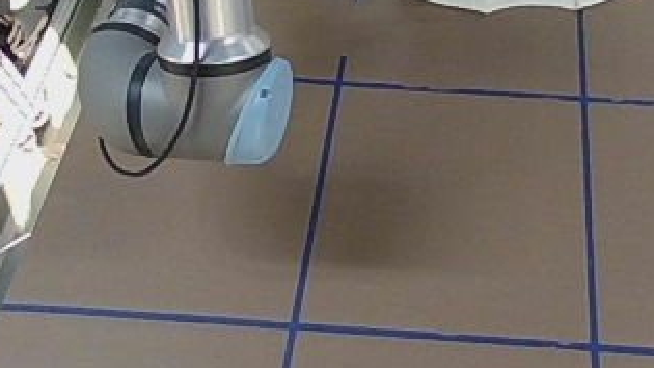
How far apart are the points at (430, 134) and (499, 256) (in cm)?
22.6
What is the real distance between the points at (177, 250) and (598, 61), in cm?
72.2
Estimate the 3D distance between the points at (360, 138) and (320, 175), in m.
0.087
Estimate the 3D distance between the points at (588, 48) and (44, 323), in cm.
91.2
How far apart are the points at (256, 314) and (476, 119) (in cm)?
44.0
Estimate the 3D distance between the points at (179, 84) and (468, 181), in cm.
49.9
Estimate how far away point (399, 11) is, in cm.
134.4
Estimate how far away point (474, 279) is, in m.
1.058
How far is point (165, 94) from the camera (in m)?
0.789
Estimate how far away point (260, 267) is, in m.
1.067
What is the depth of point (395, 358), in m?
0.997
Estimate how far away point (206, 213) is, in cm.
111.5
